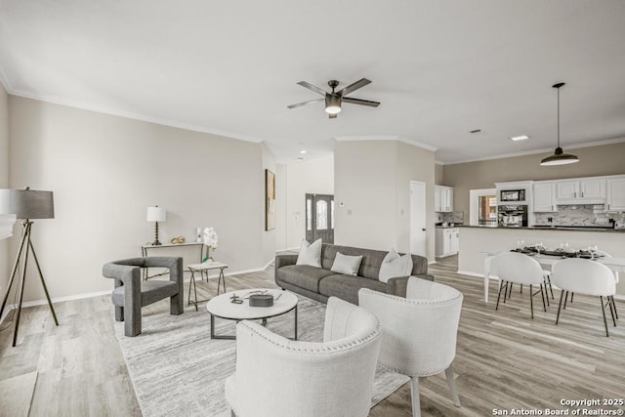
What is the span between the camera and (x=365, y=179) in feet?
20.7

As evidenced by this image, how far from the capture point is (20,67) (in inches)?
133

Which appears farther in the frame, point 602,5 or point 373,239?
point 373,239

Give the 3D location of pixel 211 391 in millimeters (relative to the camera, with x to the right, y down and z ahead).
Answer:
(-754, 1361, 2168)

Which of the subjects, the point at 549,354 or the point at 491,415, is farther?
the point at 549,354

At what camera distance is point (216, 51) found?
298 centimetres

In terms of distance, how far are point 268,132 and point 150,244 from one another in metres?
3.04

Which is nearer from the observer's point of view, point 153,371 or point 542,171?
point 153,371

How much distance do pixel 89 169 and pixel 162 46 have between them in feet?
9.01

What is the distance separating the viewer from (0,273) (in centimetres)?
371

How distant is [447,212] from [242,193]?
6528mm

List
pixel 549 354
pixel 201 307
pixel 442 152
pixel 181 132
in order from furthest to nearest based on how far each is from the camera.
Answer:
pixel 442 152 > pixel 181 132 > pixel 201 307 > pixel 549 354

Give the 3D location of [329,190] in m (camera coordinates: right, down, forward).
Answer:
(0.65, -0.67, 11.02)

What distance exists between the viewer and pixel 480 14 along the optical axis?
240 cm

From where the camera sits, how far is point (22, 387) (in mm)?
2209

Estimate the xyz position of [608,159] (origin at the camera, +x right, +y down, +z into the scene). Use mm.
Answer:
(6768, -1115, 6641)

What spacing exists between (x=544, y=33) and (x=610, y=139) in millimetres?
6033

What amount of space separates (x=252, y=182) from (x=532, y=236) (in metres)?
5.51

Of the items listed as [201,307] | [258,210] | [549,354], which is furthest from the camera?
[258,210]

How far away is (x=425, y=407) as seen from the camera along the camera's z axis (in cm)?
199

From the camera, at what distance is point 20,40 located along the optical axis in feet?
9.25

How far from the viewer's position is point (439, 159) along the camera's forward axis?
8.95 m

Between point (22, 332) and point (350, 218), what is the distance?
5266mm
